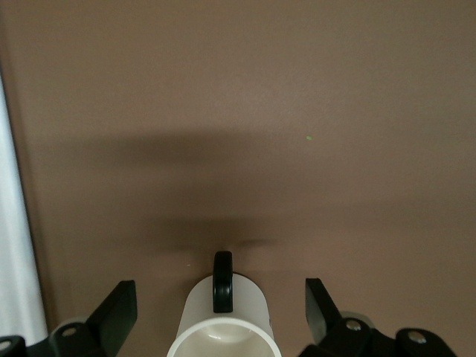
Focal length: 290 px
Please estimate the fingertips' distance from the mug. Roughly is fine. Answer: 18cm
